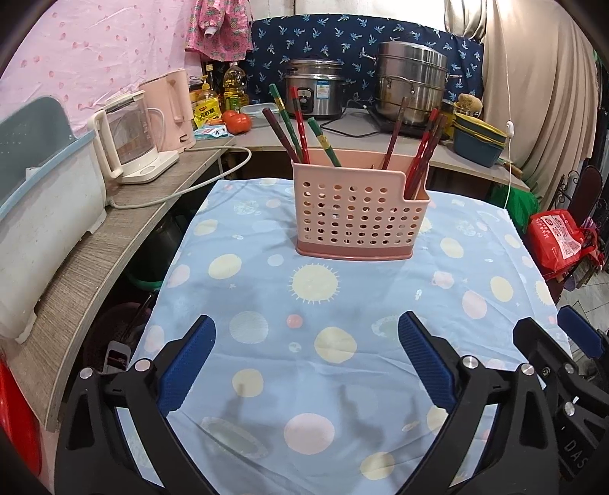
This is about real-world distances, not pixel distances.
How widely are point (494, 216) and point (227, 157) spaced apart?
81.9 cm

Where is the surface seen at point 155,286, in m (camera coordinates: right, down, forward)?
(-0.379, 0.100, 0.504)

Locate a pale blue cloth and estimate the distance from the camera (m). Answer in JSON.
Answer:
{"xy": [342, 304], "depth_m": 0.289}

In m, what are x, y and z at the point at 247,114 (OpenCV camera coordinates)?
(-0.204, -0.474, 0.721)

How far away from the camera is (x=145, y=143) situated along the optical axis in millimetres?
427

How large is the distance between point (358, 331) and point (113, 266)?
35.0cm

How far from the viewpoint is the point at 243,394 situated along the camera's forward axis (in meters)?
0.206

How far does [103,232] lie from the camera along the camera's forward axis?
1.026 ft

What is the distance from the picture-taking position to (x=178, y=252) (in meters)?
0.378

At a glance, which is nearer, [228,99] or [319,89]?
[319,89]

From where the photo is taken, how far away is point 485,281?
0.297 m

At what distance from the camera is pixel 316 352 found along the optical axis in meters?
0.244

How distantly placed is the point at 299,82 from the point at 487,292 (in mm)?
879

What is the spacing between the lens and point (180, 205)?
59.9cm

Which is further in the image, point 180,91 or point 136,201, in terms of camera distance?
point 180,91

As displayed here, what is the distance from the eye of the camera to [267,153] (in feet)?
2.335

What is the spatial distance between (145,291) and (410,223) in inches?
24.59

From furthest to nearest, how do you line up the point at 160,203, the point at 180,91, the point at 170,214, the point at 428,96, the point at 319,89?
1. the point at 319,89
2. the point at 428,96
3. the point at 170,214
4. the point at 180,91
5. the point at 160,203

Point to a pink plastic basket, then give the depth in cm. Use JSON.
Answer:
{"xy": [357, 213], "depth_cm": 29.3}
